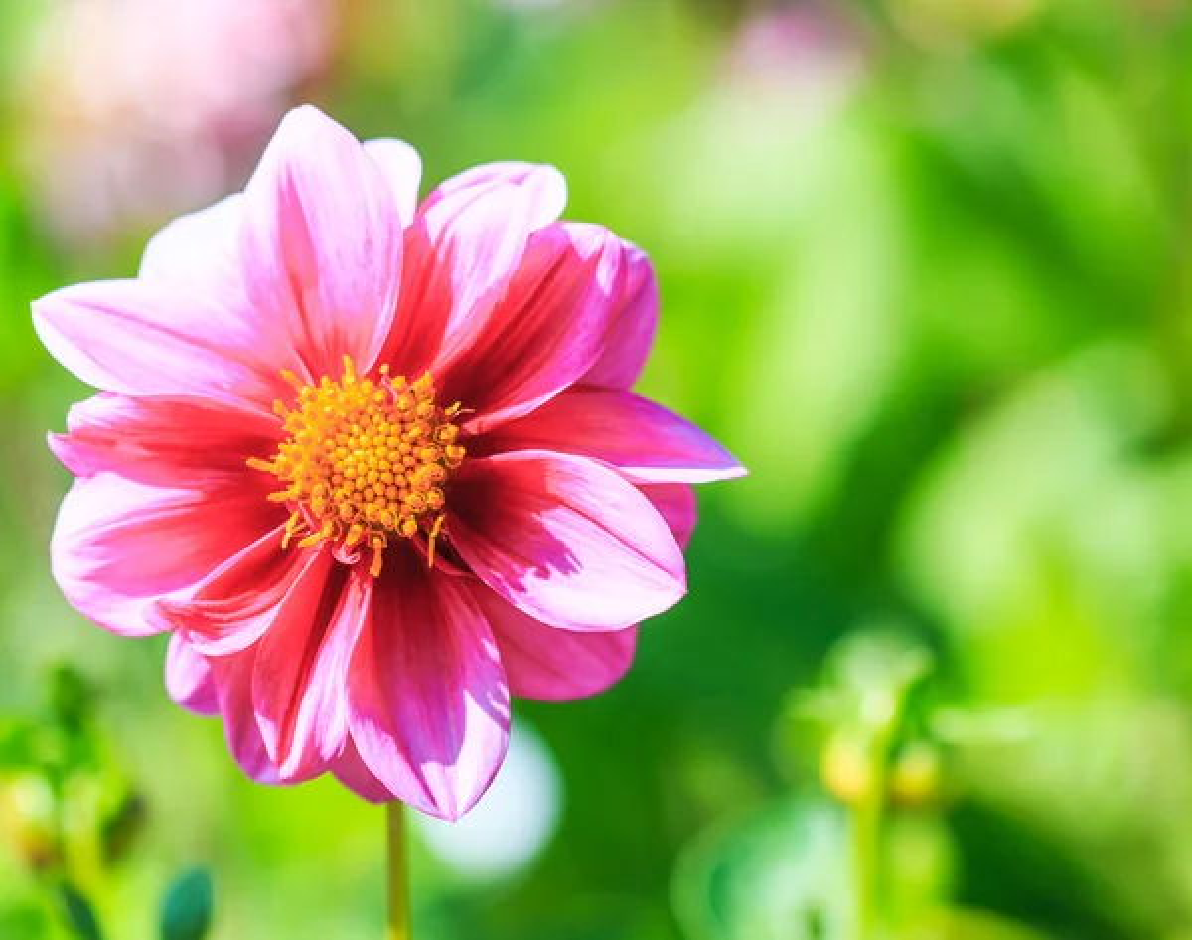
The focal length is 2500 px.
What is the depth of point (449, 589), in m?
0.287
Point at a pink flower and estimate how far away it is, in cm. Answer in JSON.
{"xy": [374, 460], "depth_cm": 28.9}
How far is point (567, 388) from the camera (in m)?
0.288
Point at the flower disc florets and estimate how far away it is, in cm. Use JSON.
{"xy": [364, 462], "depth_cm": 29.1}
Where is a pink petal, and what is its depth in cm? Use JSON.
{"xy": [322, 243], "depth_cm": 28.5}
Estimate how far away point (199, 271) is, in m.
0.294
